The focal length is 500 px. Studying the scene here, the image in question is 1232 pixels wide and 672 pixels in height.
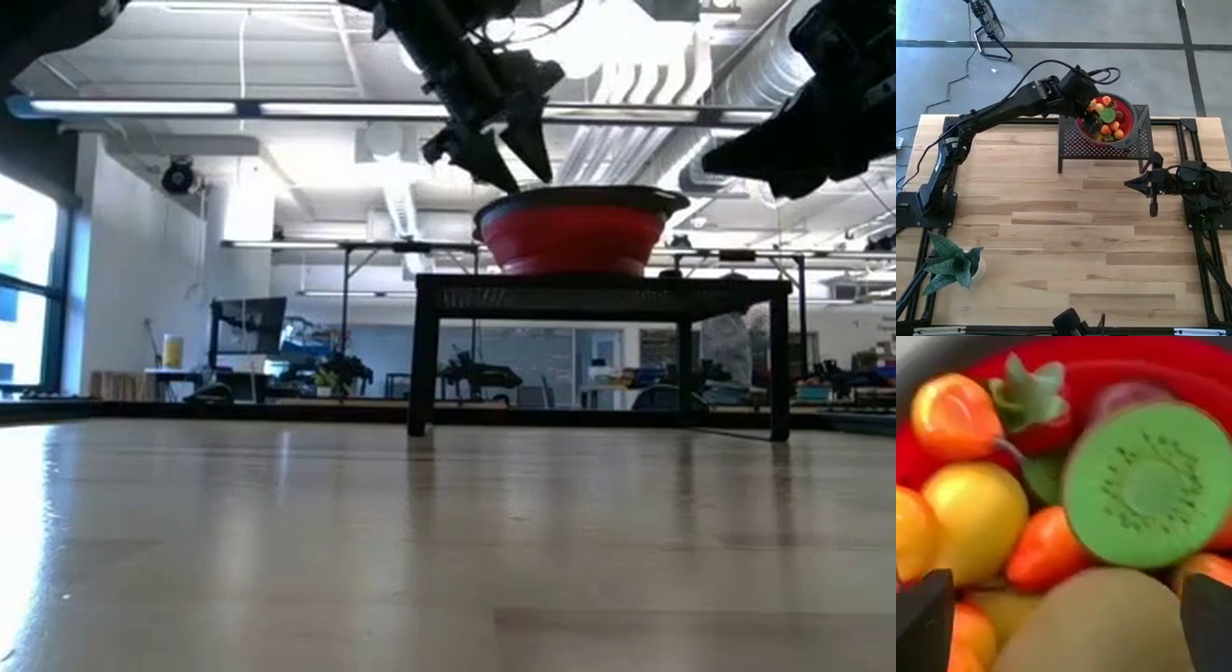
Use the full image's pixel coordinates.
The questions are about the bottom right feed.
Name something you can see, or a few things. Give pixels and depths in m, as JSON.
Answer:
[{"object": "half kiwi", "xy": [1149, 487], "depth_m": 0.146}, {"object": "whole kiwi", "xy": [1087, 660], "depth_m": 0.129}]

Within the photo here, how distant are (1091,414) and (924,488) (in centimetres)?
6.6

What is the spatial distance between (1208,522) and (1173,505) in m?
0.01

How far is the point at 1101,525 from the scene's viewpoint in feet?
0.48

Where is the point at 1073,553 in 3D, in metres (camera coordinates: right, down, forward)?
(0.003, 0.016, 0.162)

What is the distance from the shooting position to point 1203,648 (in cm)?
9.7

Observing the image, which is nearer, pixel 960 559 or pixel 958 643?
pixel 958 643

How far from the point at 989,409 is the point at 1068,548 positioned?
5.8 centimetres

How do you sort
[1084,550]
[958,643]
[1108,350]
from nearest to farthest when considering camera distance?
[958,643]
[1084,550]
[1108,350]

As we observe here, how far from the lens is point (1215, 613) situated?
9.1 cm

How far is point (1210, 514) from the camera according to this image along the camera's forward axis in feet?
0.49

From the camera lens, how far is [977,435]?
0.571 ft

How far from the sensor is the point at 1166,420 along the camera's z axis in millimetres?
143

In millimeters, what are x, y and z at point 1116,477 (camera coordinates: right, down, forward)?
(15, -7, 144)

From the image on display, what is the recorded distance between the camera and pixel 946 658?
9.8 centimetres

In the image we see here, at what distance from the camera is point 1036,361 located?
196 mm

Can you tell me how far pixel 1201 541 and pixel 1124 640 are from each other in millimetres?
39

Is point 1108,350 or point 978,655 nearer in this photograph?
point 978,655
